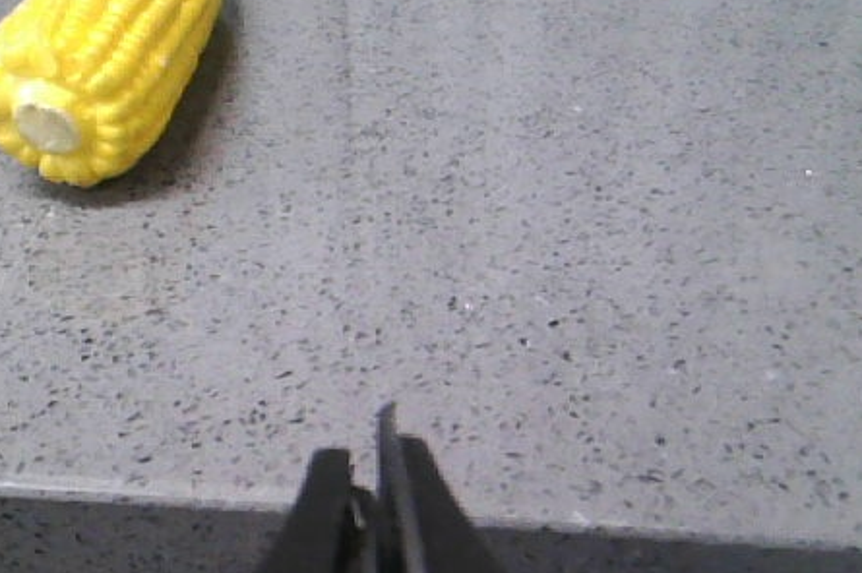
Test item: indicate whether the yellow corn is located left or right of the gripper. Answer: Left.
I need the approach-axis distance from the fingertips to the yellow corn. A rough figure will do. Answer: Approximately 0.15 meters.
